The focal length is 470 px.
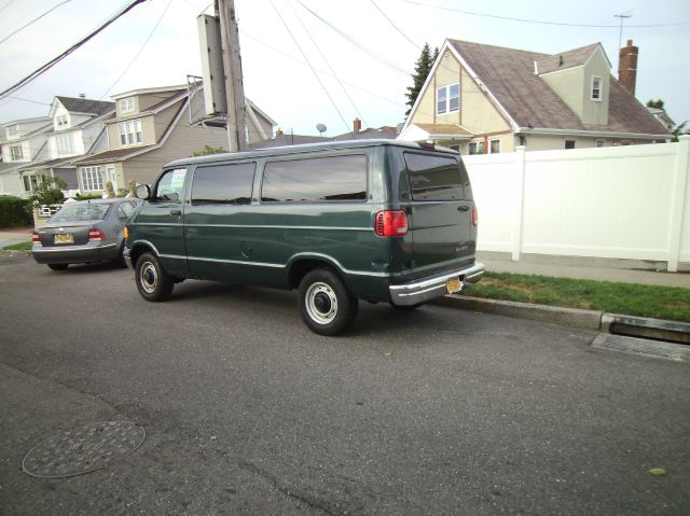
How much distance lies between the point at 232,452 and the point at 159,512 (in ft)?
1.92

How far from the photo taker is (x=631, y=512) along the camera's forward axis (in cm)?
238

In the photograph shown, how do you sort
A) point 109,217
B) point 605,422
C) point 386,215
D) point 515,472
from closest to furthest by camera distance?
point 515,472
point 605,422
point 386,215
point 109,217

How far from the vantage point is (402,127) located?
93.3ft

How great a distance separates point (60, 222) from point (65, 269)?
54.1 inches

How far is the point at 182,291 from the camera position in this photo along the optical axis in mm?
8078

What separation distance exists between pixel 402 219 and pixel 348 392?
179 cm

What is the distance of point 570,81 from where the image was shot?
24469 millimetres

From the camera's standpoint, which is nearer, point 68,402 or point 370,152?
point 68,402

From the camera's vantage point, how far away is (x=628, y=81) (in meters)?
30.8

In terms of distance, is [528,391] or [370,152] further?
[370,152]

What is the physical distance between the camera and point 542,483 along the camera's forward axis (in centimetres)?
262

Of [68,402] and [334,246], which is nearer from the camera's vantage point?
[68,402]

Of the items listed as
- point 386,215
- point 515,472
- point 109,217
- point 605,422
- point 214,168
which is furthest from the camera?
point 109,217

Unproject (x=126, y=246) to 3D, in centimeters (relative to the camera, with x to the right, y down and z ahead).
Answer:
(-352, -19, 752)

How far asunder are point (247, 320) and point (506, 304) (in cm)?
339

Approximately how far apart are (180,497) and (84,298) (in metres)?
6.22

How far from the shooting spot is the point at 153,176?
31.7m

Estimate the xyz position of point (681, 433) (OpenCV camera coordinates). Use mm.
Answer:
(2259, 1178, 3121)

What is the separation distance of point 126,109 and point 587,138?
96.0 feet

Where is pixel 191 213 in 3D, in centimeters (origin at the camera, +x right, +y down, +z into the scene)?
(-213, -61, 644)

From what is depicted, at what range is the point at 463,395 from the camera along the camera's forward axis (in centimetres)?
374

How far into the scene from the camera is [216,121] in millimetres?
11508
